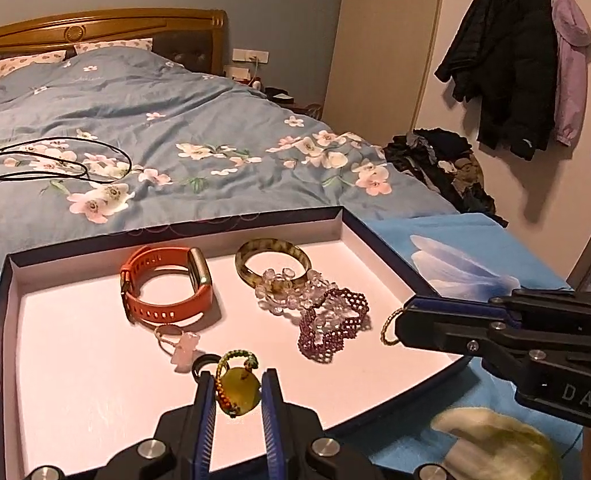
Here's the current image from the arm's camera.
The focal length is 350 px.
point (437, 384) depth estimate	209 millimetres
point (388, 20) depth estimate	1885 millimetres
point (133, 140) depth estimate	813 millimetres
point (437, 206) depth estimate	706 millimetres
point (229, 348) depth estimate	208 millimetres
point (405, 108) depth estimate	1964 millimetres
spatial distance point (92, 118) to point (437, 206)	916 millimetres
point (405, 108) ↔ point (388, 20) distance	615 millimetres
